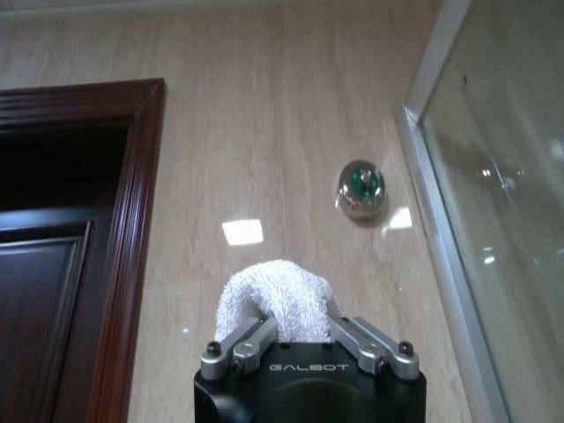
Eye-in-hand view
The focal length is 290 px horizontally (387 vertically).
<question>What distance separates the surface at (396, 287) from the camera? In centimeters, please.</question>
<answer>39.9</answer>
<question>Find the distance between the surface at (254, 255) and the camera. In centimeters, please.</question>
<answer>42.0</answer>
<question>Estimate how far from the lens the surface at (182, 370) is. In centimeters, please.</question>
<answer>37.1</answer>
